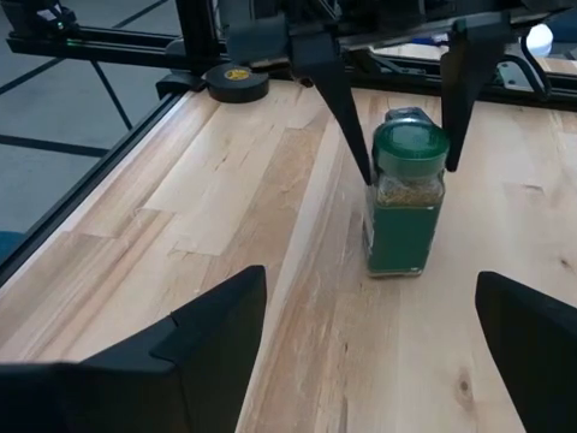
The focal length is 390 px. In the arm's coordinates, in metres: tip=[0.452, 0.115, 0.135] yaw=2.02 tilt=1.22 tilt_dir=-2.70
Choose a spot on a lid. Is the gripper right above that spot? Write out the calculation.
Lid: at (411, 144)
Going straight down, the gripper lands: below the picture
Error right in the picture ≈ 0.031 m
Error up in the picture ≈ 0.122 m
Picture right, in the arm's axes = (cos(yaw), sin(yaw)) = (cos(2.02), sin(2.02)) = (-0.434, 0.901)
Picture up, in the arm's axes = (-sin(yaw), cos(yaw)) = (-0.901, -0.434)
Move = error right * picture right + error up * picture up = 0.031 * (-0.434, 0.901) + 0.122 * (-0.901, -0.434) = (-0.123, -0.025) m
Goal = tip + move = (0.452, 0.115) + (-0.123, -0.025) = (0.329, 0.090) m
Length of the move = sqrt((-0.123)^2 + (-0.025)^2) = 0.126 m
Lined up (within 0.02 m)? 0.126 >= 0.02, so no
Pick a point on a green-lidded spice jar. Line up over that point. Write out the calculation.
Green-lidded spice jar: at (405, 193)
Going straight down, the gripper lands: below the picture
Error right in the picture ≈ 0.030 m
Error up in the picture ≈ 0.110 m
Picture right, in the arm's axes = (cos(yaw), sin(yaw)) = (cos(2.02), sin(2.02)) = (-0.434, 0.901)
Picture up, in the arm's axes = (-sin(yaw), cos(yaw)) = (-0.901, -0.434)
Move = error right * picture right + error up * picture up = 0.030 * (-0.434, 0.901) + 0.110 * (-0.901, -0.434) = (-0.112, -0.021) m
Goal = tip + move = (0.452, 0.115) + (-0.112, -0.021) = (0.340, 0.094) m
Length of the move = sqrt((-0.112)^2 + (-0.021)^2) = 0.114 m
Already lined up (within 0.02 m)? 0.114 >= 0.02, so no
